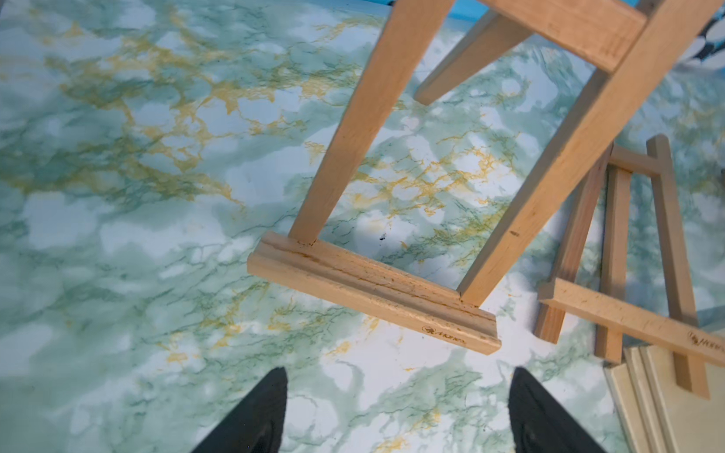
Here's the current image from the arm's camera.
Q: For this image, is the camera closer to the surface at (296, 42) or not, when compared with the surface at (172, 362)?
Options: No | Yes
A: No
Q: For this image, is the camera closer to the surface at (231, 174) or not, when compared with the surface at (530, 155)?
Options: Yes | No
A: Yes
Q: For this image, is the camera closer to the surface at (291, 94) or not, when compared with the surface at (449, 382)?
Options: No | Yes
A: No
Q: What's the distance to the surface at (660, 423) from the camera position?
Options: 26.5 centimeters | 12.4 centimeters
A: 26.5 centimeters
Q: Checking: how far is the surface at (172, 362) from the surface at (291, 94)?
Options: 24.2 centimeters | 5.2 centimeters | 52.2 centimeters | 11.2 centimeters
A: 24.2 centimeters
